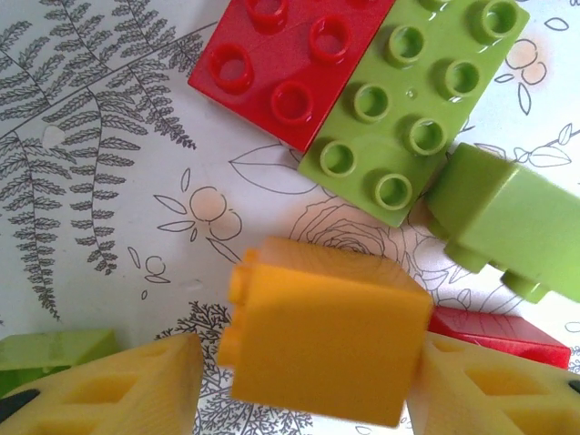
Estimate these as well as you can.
**Question:** how far apart the surface at (263, 38) and the surface at (470, 102)
Report lengths in cm. A rough figure will do. Tell me briefly.
**Answer:** roughly 5cm

**Question:** Find the orange-yellow brick. Give the pixel, then the depth in cm.
**Answer:** (327, 327), 7cm

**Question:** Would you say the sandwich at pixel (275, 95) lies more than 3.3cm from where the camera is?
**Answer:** I can't find the sandwich in this picture.

